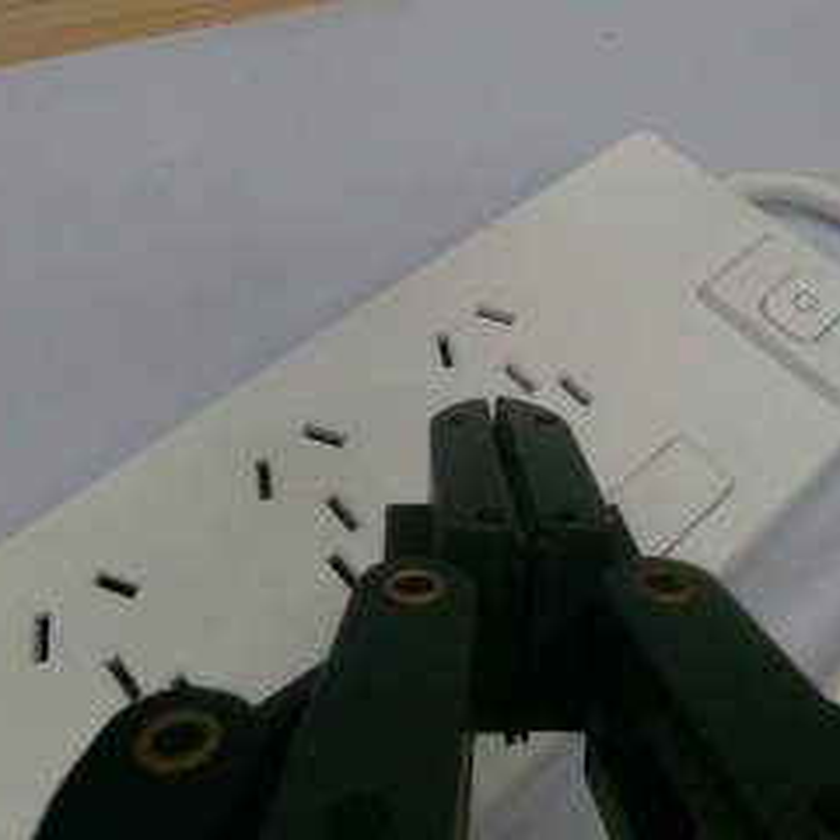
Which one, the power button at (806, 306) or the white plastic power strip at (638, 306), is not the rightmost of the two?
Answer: The white plastic power strip.
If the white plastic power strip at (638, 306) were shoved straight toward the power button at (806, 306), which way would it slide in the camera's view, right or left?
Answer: Right.
